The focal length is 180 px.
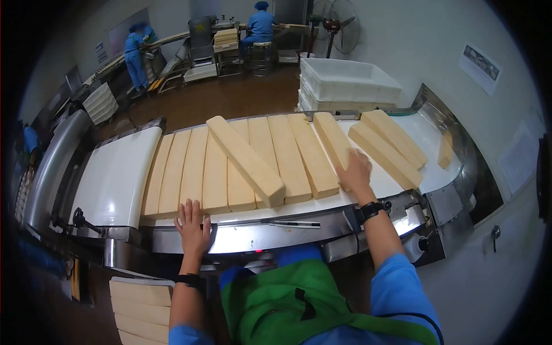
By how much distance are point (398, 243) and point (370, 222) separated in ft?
0.299

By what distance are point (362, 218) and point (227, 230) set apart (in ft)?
1.205

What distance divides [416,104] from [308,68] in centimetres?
87.7

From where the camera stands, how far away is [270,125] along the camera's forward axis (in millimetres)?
649

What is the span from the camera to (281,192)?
42.6 cm

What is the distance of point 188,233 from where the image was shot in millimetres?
412

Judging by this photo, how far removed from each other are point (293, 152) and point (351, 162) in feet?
0.612

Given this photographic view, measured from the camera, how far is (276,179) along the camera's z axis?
16.24 inches

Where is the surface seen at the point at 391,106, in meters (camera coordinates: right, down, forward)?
(0.869, -0.572, 1.124)

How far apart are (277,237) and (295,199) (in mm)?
121

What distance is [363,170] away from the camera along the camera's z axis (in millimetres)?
470

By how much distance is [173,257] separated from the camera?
0.566 metres

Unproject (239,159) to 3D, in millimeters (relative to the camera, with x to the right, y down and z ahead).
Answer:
(-108, -49, 441)

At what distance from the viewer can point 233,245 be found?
448 mm

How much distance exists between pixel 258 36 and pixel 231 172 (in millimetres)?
3070

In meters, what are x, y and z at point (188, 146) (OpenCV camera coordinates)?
(-0.349, -0.121, 0.586)

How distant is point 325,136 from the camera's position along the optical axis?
63.5 centimetres

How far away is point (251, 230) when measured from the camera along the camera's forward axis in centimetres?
47.1
